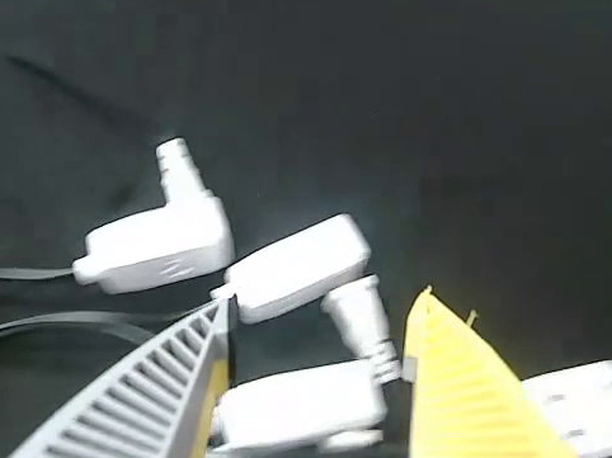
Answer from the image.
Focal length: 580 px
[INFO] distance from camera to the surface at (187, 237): 8.6 inches.
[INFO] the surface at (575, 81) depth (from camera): 13.0 inches.
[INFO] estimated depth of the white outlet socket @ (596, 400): 8.2 inches.
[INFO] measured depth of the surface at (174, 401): 3.6 inches.
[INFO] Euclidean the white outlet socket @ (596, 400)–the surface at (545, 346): 1.4 inches.
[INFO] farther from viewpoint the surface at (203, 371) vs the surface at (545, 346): The surface at (545, 346).
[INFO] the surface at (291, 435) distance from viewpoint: 7.4 inches.
